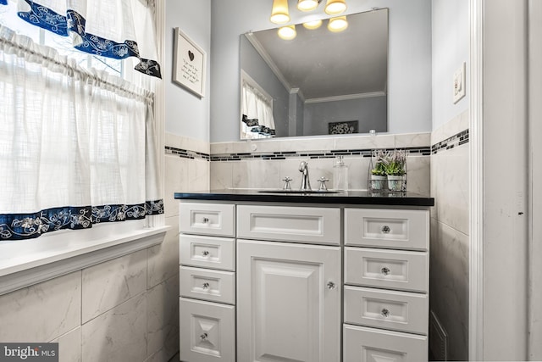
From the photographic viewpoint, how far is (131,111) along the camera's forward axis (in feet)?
4.09

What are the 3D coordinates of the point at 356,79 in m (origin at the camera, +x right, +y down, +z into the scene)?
(0.54, -0.64, 1.73)

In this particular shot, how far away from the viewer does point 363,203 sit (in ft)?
3.49

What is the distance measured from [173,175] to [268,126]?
72 cm

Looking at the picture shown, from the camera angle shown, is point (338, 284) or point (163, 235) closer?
point (338, 284)

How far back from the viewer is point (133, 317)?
129cm

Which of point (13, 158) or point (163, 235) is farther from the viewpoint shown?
point (163, 235)

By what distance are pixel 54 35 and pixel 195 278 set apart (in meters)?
1.10

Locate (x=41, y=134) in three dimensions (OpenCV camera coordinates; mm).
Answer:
(-728, -148, 866)

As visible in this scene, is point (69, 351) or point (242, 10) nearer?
point (69, 351)

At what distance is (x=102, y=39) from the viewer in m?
1.06

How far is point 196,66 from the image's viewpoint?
1.80 metres

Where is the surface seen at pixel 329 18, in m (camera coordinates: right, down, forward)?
(0.37, -1.05, 1.76)

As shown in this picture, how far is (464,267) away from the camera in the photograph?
108 centimetres

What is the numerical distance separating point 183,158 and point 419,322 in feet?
4.73

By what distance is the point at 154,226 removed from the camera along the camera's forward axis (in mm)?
1427

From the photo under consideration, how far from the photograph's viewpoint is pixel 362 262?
1070mm

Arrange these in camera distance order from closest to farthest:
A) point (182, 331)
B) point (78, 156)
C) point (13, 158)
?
point (13, 158), point (78, 156), point (182, 331)

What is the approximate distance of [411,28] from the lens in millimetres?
1626

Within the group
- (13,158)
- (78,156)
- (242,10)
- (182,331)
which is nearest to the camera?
(13,158)

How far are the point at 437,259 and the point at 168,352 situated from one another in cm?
157

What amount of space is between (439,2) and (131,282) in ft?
6.86

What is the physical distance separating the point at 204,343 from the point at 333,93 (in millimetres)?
1591
